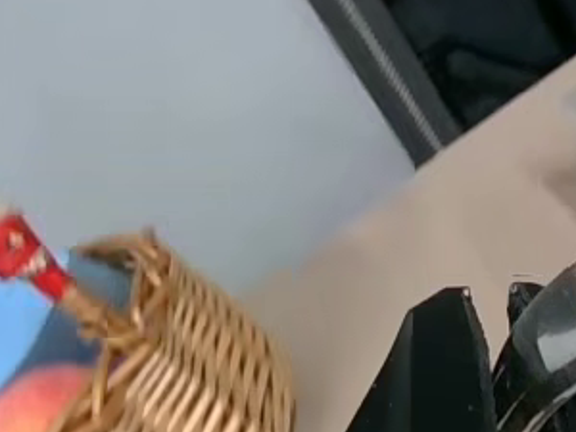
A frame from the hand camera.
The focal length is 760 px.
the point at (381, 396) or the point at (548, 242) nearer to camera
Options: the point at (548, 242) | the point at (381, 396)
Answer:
the point at (381, 396)
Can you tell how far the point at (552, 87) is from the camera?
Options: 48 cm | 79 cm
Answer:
48 cm
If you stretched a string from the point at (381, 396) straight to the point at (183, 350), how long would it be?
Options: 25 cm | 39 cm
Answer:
25 cm
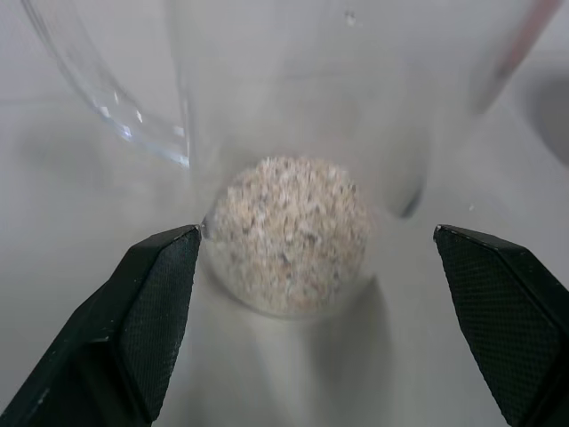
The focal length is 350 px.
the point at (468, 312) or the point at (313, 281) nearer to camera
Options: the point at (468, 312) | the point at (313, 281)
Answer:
the point at (468, 312)
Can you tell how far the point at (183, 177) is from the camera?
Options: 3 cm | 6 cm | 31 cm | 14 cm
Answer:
14 cm
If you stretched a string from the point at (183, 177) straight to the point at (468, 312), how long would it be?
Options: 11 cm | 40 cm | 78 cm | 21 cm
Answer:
11 cm
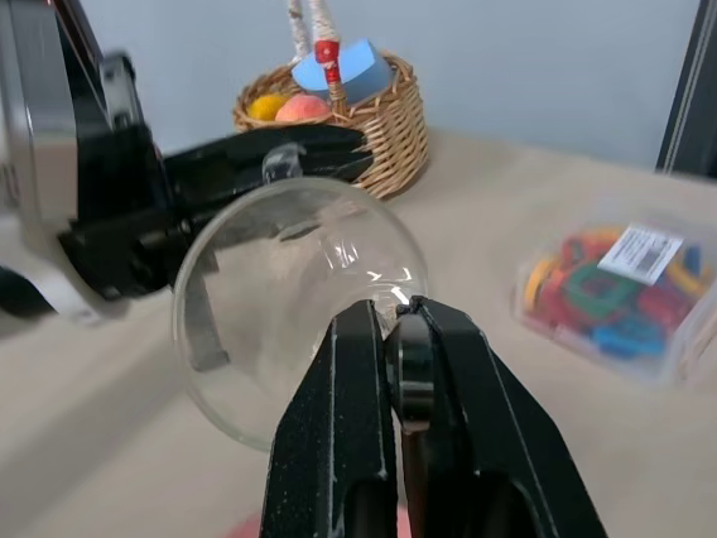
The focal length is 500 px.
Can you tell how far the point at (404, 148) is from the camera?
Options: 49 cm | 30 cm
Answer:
49 cm
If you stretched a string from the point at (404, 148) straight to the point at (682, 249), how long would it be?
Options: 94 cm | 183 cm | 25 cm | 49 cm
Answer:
25 cm
